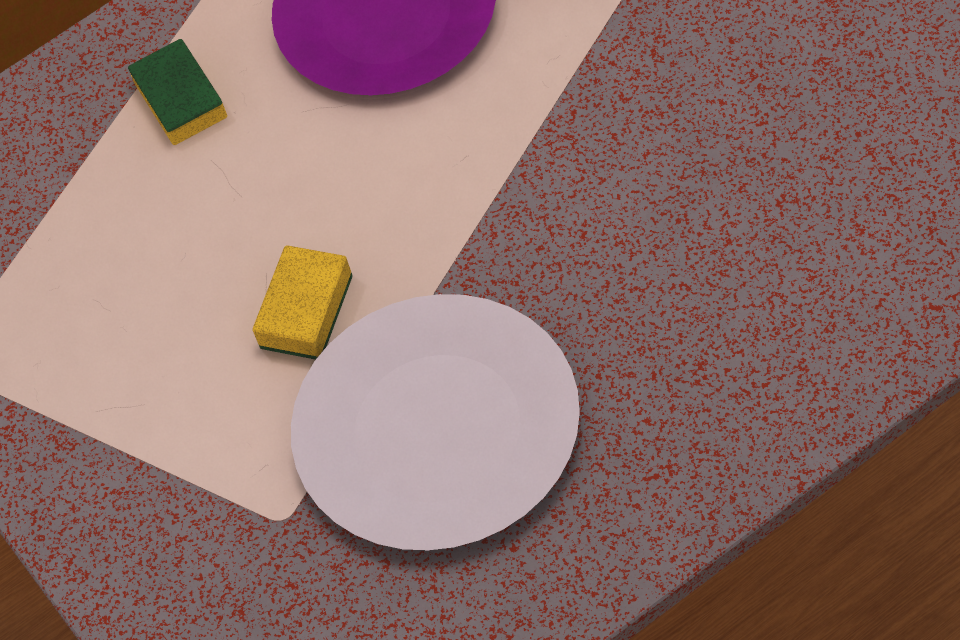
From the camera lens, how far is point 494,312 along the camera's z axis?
8.391 feet

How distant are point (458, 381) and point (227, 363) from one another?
0.742ft

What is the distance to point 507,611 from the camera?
241.8 cm

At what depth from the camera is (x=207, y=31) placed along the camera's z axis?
2.806m

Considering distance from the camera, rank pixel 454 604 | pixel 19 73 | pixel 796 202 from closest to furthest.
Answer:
pixel 454 604 → pixel 796 202 → pixel 19 73

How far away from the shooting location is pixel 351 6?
2791mm

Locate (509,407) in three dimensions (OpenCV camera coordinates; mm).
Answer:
(27, 81, 2519)

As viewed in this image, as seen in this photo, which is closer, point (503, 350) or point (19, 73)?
point (503, 350)

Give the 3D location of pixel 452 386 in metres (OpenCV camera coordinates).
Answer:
(-0.026, 0.062, 2.539)

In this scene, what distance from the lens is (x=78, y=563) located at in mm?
2506

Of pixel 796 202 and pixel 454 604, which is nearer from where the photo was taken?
pixel 454 604

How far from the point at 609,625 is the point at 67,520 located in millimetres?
520

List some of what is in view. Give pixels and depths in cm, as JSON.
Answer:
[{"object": "sponge", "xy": [302, 302], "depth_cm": 257.4}]

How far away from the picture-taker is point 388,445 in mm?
2516

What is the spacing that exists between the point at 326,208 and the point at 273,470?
29.0 centimetres

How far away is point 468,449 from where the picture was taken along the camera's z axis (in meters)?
2.502

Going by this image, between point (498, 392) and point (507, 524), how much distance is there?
0.147 metres

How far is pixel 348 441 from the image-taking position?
99.33 inches
